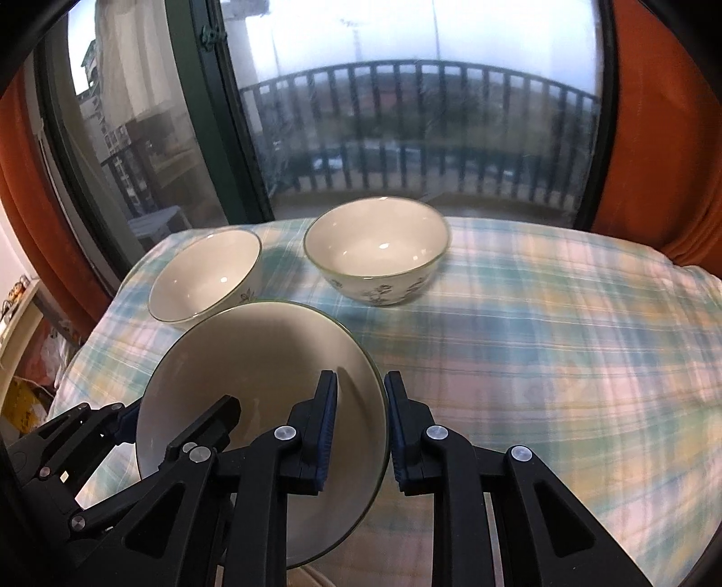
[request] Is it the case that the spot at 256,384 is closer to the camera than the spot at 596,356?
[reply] Yes
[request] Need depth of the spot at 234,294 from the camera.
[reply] Approximately 19.9 cm
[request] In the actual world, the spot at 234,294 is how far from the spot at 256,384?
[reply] Approximately 8.5 cm
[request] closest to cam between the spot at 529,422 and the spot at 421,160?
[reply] The spot at 529,422
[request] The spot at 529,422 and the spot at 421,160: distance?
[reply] Approximately 46.2 cm
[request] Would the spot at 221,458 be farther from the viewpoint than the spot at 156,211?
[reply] No
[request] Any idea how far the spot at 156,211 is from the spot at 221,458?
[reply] Approximately 129.9 cm
